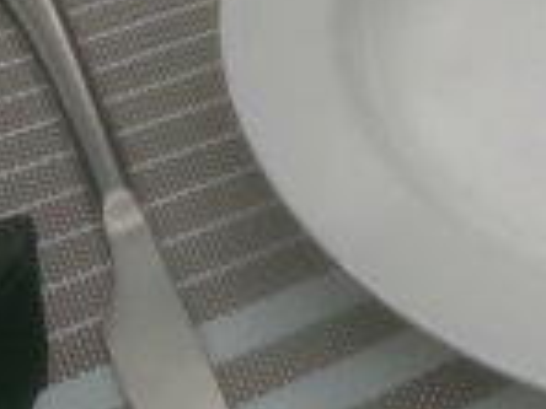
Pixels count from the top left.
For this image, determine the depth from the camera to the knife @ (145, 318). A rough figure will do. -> about 8 inches
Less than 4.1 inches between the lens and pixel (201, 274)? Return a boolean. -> false
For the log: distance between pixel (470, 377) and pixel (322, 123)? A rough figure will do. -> about 3 inches
